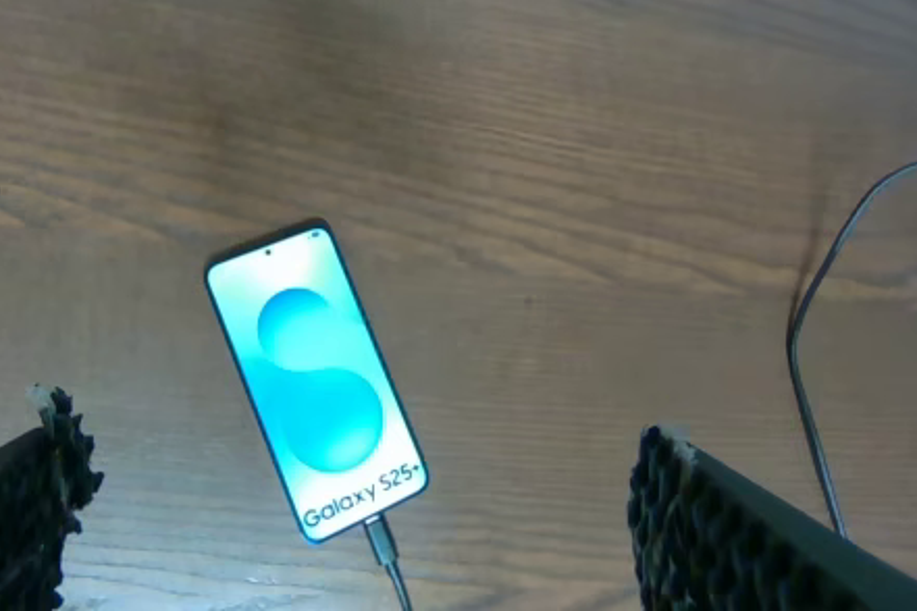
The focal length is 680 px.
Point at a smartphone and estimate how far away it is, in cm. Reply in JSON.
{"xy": [331, 420], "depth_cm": 36.4}
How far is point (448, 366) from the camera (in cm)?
39.5
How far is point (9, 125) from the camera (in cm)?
36.5
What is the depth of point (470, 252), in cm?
41.2
